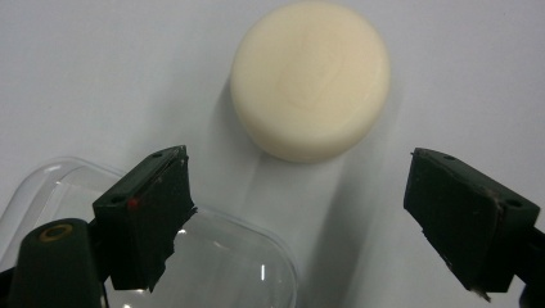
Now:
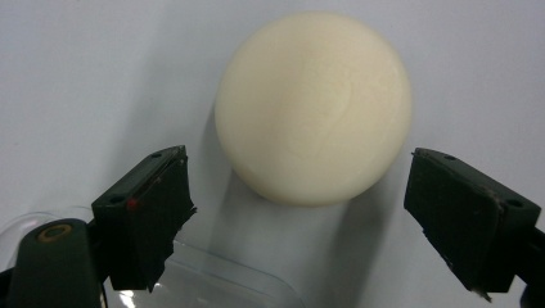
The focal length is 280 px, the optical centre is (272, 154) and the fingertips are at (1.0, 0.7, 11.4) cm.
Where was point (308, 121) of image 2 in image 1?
[306, 80]
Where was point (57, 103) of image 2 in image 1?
[90, 75]
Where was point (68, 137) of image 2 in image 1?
[98, 104]
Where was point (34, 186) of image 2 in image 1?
[61, 141]
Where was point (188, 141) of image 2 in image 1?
[204, 109]
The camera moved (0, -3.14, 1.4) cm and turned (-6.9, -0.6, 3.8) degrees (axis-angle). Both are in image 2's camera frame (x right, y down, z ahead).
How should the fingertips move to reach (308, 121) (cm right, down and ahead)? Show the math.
Same point in image 1: (306, 80)
Lens distortion: small
Without the rotation = (306, 80) rotated by (6.9, 0.6, -3.8) degrees = (304, 40)
Shift in y = 40 - 121 = -81 px
Pixels from centre = 40 - 154 = -114 px
Depth = (focal length × move down - pixels from centre × move ahead) / shift = (280 × (-3.14) - (-114) × 1.4) / (-81) = (-879.2 - (-159.6)) / (-81) = -719.6 / (-81) = 8.9 cm
Right of the camera = (x - centre x) × depth / focal length = (308 - 272) × 8.9 / 280 = 1.1 cm
Down from the camera = (y - centre y) × depth / focal length = (121 - 154) × 8.9 / 280 = -1.0 cm
Offset = (right, down, depth) - fingertips = (1.1, -1.0, 8.9) - (1.0, 0.7, 11.4) = (0.1, -1.7, -2.5) cm
Is that point where the fingertips would close? no
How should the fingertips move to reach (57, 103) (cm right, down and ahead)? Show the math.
Same point in image 1: (90, 75)
Lens distortion: small
Without the rotation = (90, 75) rotated by (6.9, 0.6, -3.8) degrees = (81, 51)
Shift in y = 51 - 103 = -52 px
Pixels from centre = 51 - 154 = -103 px
Depth = (focal length × move down - pixels from centre × move ahead) / shift = (280 × (-3.14) - (-103) × 1.4) / (-52) = (-879.2 - (-144.2)) / (-52) = -735 / (-52) = 14.1 cm
Right of the camera ≈ -11.0 cm
Down from the camera ≈ -2.6 cm
Offset = (right, down, depth) - fingertips = (-11.0, -2.6, 14.1) - (1.0, 0.7, 11.4) = (-12.0, -3.3, 2.7) cm
Is that point where the fingertips would close? no
